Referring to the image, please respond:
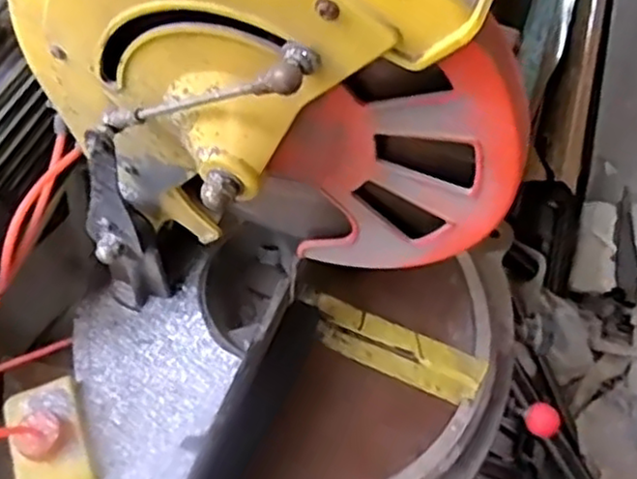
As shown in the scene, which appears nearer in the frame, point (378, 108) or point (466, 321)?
point (378, 108)

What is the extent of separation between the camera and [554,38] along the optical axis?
5.761 ft

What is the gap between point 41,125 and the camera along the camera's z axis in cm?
56.2

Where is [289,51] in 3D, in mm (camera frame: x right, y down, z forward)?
(-14, -91, 335)

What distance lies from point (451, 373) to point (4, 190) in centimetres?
42.7

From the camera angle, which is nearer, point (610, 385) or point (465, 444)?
point (465, 444)

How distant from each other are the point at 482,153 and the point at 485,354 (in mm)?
351

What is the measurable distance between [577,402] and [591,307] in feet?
0.664

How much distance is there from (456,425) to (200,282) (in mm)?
270

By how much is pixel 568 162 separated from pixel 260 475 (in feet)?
3.912

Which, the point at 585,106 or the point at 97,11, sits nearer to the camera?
the point at 97,11

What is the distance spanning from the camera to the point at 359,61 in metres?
0.335

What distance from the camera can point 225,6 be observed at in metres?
0.334

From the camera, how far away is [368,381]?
2.195 ft

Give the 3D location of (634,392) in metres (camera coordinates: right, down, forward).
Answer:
(0.624, 0.300, 1.402)

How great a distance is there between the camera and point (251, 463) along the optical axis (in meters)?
0.634

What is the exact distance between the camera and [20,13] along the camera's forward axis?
0.414 meters

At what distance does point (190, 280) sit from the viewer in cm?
66.9

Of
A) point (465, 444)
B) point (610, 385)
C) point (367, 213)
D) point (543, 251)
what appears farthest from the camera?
point (543, 251)

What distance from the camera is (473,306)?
701 millimetres

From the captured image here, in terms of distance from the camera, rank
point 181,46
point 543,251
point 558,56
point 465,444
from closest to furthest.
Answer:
point 181,46 < point 465,444 < point 543,251 < point 558,56

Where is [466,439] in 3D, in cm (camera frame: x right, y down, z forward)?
(13.3, 18.0, 64.1)
